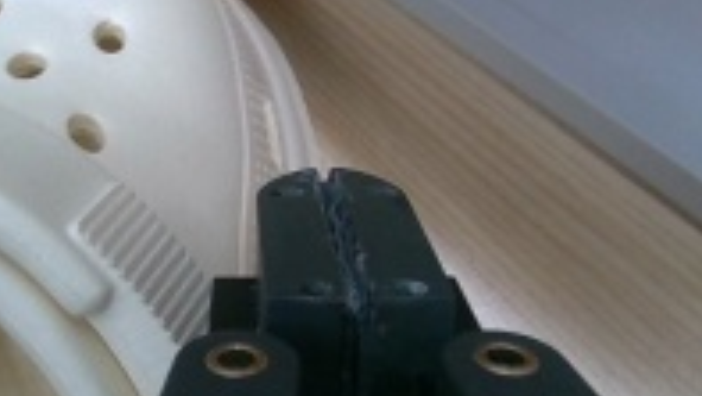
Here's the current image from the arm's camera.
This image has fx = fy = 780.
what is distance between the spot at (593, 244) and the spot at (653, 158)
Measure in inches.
0.8 in
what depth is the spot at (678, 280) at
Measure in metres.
0.165 m
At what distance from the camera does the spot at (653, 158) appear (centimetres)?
16.9 cm
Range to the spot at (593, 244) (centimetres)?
17.0 cm
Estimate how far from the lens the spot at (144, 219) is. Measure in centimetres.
8.8 cm
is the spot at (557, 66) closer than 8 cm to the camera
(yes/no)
no
